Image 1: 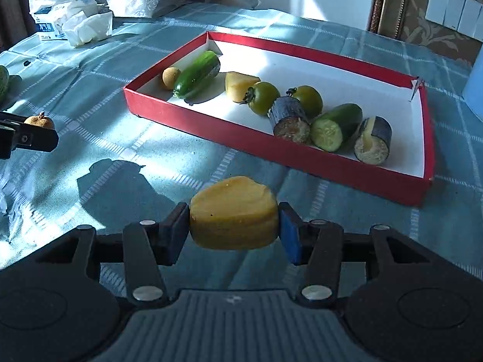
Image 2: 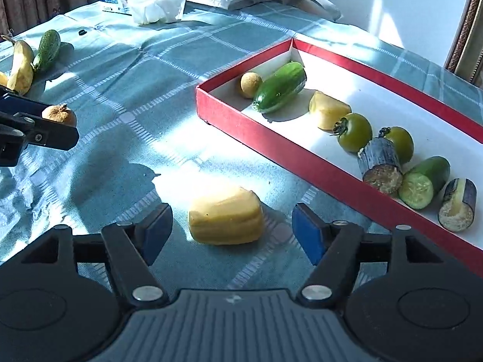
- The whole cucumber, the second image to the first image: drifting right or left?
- Left
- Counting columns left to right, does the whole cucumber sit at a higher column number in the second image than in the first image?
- Yes
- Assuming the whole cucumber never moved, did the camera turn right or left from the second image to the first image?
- Right
